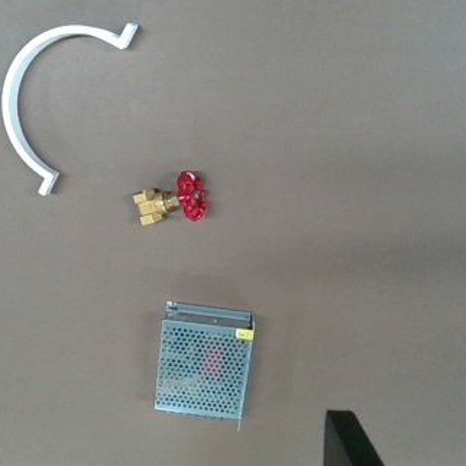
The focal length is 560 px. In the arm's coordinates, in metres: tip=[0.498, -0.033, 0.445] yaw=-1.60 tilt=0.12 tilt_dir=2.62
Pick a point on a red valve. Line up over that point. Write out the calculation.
Red valve: at (191, 193)
Going straight down, the gripper lands at: (208, 204)
Gap right in the picture ~ -0.017 m
Gap up in the picture ~ 0.018 m
Picture right, in the arm's axes = (cos(yaw), sin(yaw)) = (cos(-1.60), sin(-1.60)) = (-0.029, -1.000)
Picture up, in the arm's axes = (-sin(yaw), cos(yaw)) = (1.000, -0.029)
Move = gap right * picture right + gap up * picture up = -0.017 * (-0.029, -1.000) + 0.018 * (1.000, -0.029) = (0.018, 0.016) m
Target = tip + move = (0.498, -0.033) + (0.018, 0.016) = (0.516, -0.017) m
Distance to move = sqrt(0.018**2 + 0.016**2) = 0.024 m
Lined up to begin with (within 0.02 m)? 0.024 >= 0.02, so no
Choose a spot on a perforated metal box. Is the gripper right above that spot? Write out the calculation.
Perforated metal box: at (207, 342)
Going straight down, the gripper lands at: (208, 204)
Gap right in the picture ~ -0.003 m
Gap up in the picture ~ -0.146 m
Picture right, in the arm's axes = (cos(yaw), sin(yaw)) = (cos(-1.60), sin(-1.60)) = (-0.029, -1.000)
Picture up, in the arm's axes = (-sin(yaw), cos(yaw)) = (1.000, -0.029)
Move = gap right * picture right + gap up * picture up = -0.003 * (-0.029, -1.000) + (-0.146) * (1.000, -0.029) = (-0.146, 0.007) m
Target = tip + move = (0.498, -0.033) + (-0.146, 0.007) = (0.352, -0.026) m
Distance to move = sqrt((-0.146)**2 + 0.007**2) = 0.146 m
Lined up (within 0.02 m)? 0.146 >= 0.02, so no
